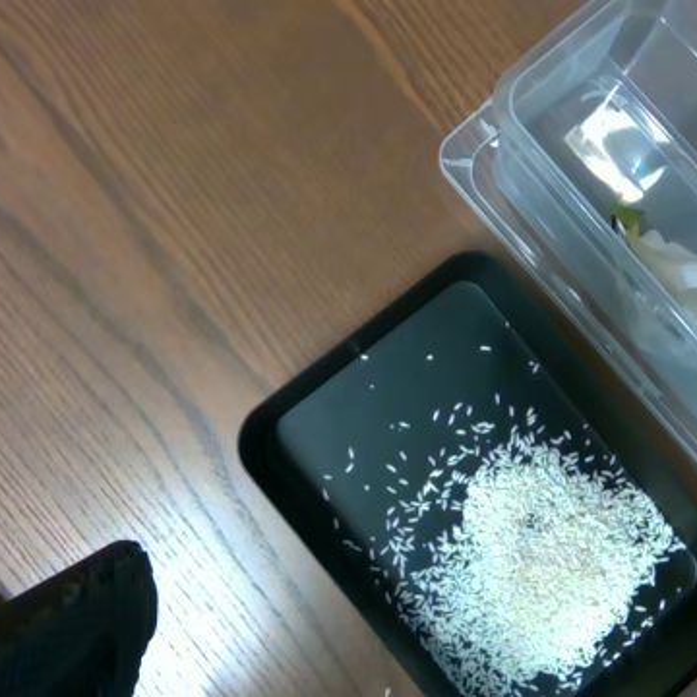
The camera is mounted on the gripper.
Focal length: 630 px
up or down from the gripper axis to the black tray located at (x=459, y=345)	Down.
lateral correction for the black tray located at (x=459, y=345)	Right.
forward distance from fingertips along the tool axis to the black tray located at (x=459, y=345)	29.0 centimeters.
